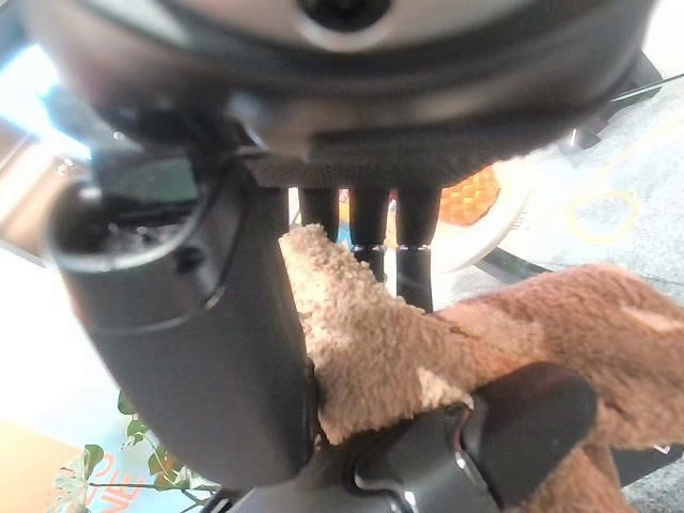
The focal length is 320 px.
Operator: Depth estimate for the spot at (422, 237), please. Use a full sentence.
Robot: The spot at (422, 237) sits 12.3 cm from the camera.
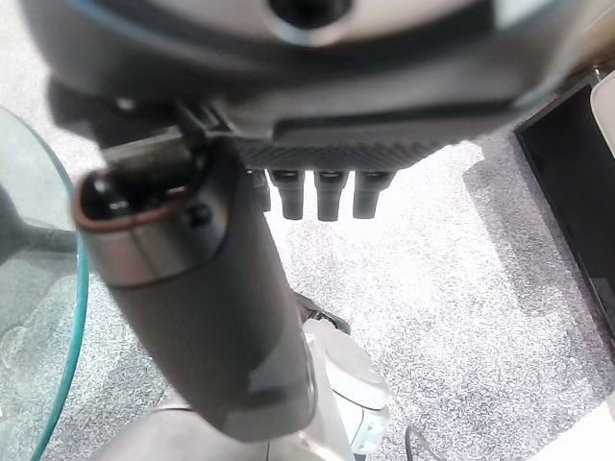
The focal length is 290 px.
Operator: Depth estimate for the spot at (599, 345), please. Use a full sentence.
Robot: The spot at (599, 345) sits 55.9 cm from the camera.
